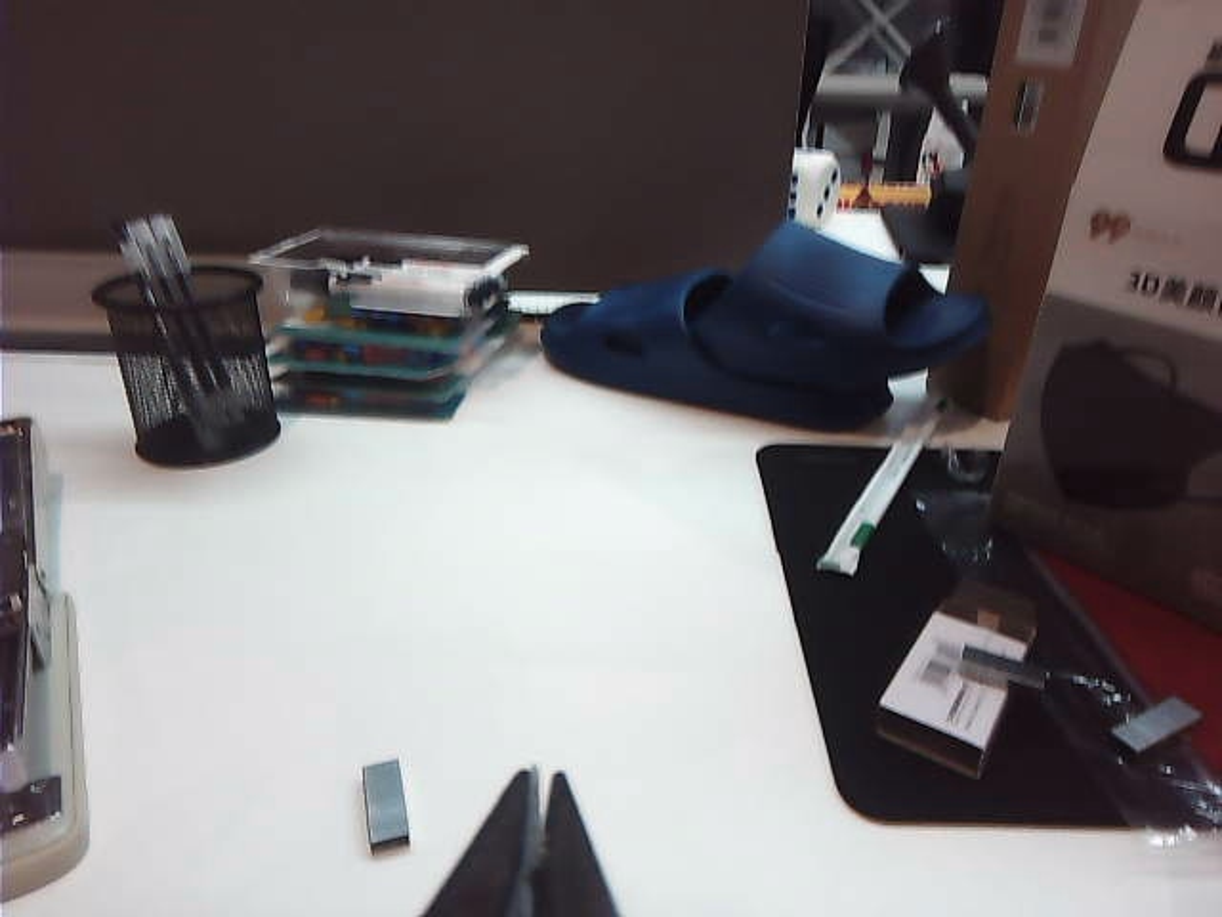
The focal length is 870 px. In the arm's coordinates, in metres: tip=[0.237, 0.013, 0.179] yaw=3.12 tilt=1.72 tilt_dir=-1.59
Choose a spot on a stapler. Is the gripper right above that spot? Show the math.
Stapler: pixel (44, 820)
Spot straight below the gripper: below the picture
Error right in the picture ≈ -0.179 m
Error up in the picture ≈ 0.133 m
Picture right, in the arm's axes = (cos(yaw), sin(yaw)) = (cos(3.12), sin(3.12)) = (-1.000, 0.022)
Picture up, in the arm's axes = (-sin(yaw), cos(yaw)) = (-0.022, -1.000)
Move = error right * picture right + error up * picture up = -0.179 * (-1.000, 0.022) + 0.133 * (-0.022, -1.000) = (0.176, -0.137) m
Goal = tip + move = (0.237, 0.013) + (0.176, -0.137) = (0.413, -0.124) m
Distance to move = sqrt(0.176^2 + (-0.137)^2) = 0.223 m
Lined up (within 0.02 m)? 0.223 >= 0.02, so no
